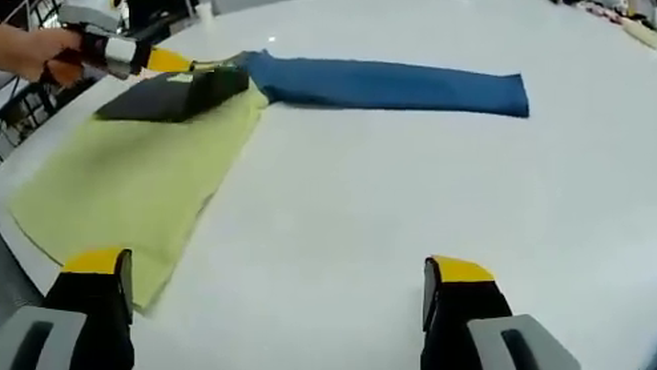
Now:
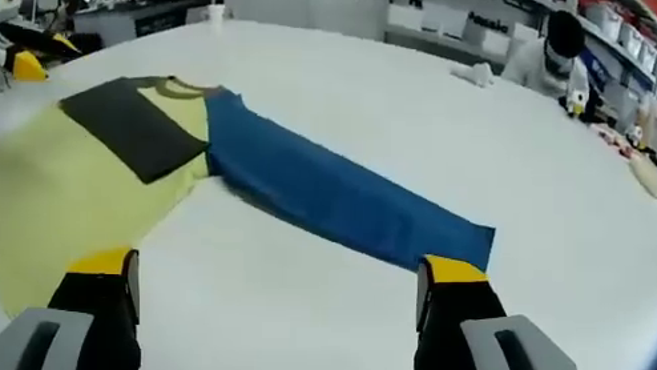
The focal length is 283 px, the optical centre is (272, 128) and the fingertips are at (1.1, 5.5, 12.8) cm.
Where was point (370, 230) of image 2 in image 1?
[420, 97]
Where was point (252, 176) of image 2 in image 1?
[307, 91]
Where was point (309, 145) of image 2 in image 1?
[343, 63]
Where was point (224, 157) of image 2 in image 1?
[279, 86]
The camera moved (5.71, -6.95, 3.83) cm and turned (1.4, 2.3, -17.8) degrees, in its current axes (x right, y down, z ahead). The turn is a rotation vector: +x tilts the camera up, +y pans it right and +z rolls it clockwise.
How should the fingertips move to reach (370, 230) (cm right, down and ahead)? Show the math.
Match in image 1: (420, 97)
Lens distortion: too large to triangulate
Depth ≈ 22.6 cm
Right of the camera ≈ 8.6 cm
Down from the camera ≈ 9.0 cm
From the fingertips = (right, down, depth) - fingertips = (8.6, 9.0, 22.6) - (1.1, 5.5, 12.8) = (7.5, 3.5, 9.8) cm
Would the fingertips close on that exact spot? no
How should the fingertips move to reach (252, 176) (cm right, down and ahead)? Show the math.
Match in image 1: (307, 91)
Lens distortion: small
With the camera's turn undone = (307, 91) rotated by (-1.4, -2.3, 17.8) degrees = (304, 109)
Parallax in y = 109 - 176 = -67 px
Pixels from centre = 109 - 128 = -19 px
Depth = (focal length * move down - pixels from centre * move ahead) / parallax = (283 * (-6.95) - (-19) * 3.83) / (-67) = (-1966.85 - (-72.77)) / (-67) = -1894.08 / (-67) = 28.3 cm
Right of the camera = (x - centre x) * depth / focal length = (252 - 272) * 28.3 / 283 = -2.0 cm
Down from the camera = (y - centre y) * depth / focal length = (176 - 128) * 28.3 / 283 = 4.8 cm
From the fingertips = (right, down, depth) - fingertips = (-2.0, 4.8, 28.3) - (1.1, 5.5, 12.8) = (-3.1, -0.7, 15.5) cm
Would the fingertips close on that exact spot? no
